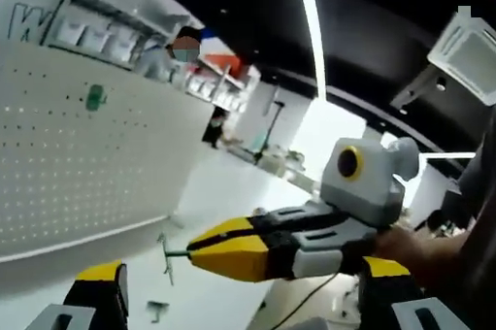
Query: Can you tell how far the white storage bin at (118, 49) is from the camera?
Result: 66.0 in
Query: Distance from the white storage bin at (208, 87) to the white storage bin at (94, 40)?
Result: 87.8 in
